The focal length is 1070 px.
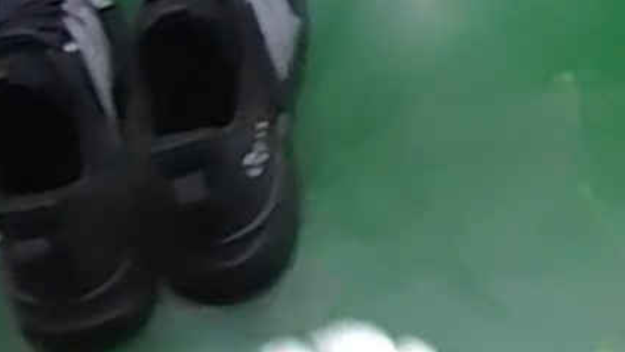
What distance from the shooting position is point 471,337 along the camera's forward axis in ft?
1.940

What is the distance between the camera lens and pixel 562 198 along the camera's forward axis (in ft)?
2.080

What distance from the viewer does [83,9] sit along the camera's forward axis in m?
0.670

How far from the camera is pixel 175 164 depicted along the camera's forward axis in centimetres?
53.5

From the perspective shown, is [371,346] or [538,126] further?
[538,126]

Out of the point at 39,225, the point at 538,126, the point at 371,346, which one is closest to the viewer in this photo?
the point at 371,346

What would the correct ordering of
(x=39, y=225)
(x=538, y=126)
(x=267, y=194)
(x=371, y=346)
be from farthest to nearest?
(x=538, y=126) → (x=267, y=194) → (x=39, y=225) → (x=371, y=346)

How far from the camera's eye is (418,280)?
2.014 ft

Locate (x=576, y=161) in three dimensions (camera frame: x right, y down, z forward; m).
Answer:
(0.159, -0.008, 0.647)

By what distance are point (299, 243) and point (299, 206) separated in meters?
0.022

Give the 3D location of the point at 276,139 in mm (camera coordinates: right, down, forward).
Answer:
(-21, -21, 617)

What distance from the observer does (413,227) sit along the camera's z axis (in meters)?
0.631

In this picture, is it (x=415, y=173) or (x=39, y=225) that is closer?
(x=39, y=225)

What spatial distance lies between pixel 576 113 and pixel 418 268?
147 mm

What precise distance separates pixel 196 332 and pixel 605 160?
0.864 ft

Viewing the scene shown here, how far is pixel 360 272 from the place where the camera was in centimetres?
61.8

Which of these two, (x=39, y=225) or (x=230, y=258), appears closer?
(x=39, y=225)

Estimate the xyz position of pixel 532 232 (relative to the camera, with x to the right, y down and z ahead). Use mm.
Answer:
(127, 33, 621)

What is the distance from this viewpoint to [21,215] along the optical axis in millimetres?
536

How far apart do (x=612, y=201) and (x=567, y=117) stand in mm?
65

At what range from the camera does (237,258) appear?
0.608 metres

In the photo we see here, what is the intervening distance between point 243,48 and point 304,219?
0.373ft
